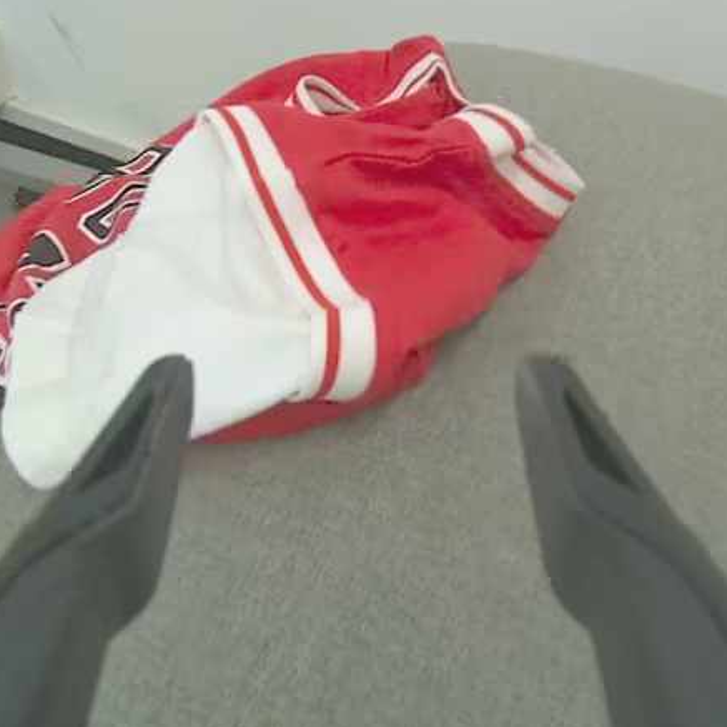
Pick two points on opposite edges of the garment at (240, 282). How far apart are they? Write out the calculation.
Actual size ≈ 19.1 cm
Endpoints: (4, 417), (525, 122)
Apparent size = √((525 - 4)² + (417 - 122)²) = 599 px
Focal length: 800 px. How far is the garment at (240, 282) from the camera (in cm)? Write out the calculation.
Distance = focal length · actual size / apparent size = 800 · 19.1 / 599 = 25.5 cm
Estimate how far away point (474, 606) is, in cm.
21.7
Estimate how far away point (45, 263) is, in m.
0.317
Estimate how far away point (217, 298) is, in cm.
23.8
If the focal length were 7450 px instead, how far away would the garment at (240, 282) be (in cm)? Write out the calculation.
Distance = focal length · actual size / apparent size = 7450 · 19.1 / 599 = 237.6 cm
